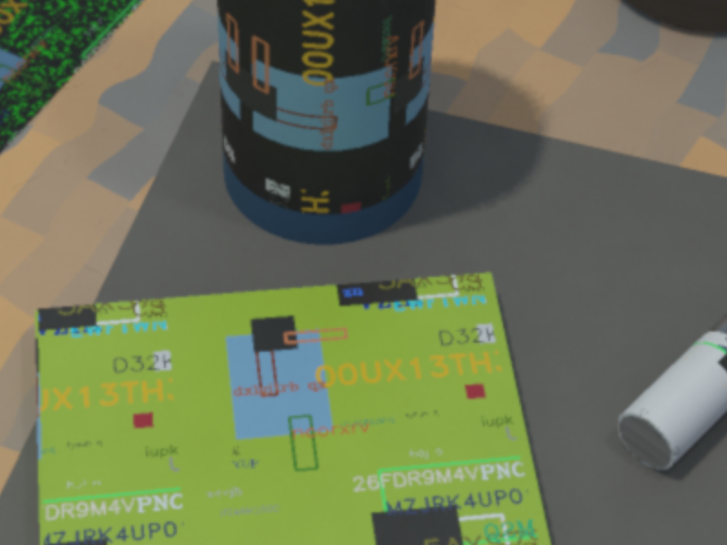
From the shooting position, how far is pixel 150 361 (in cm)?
58.1

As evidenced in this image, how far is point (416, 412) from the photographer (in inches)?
22.50

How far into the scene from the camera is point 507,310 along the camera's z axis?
612 millimetres

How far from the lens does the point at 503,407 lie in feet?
1.882

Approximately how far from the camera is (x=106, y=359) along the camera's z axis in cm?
58.1

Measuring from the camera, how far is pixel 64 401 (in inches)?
22.45

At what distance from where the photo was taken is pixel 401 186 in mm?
623

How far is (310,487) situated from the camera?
554mm
